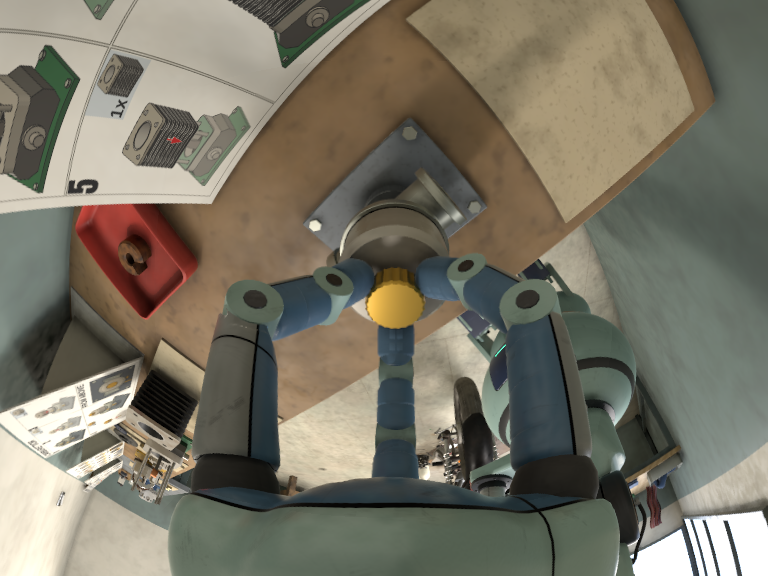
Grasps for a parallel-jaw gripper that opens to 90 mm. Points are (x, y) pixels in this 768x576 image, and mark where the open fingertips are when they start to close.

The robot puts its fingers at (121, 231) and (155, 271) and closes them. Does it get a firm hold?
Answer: Yes

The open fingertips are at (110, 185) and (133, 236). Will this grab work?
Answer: No

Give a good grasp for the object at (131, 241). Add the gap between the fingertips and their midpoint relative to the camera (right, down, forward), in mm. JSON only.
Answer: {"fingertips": [[124, 229], [152, 275]], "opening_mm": 66, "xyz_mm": [-283, -40, 251]}

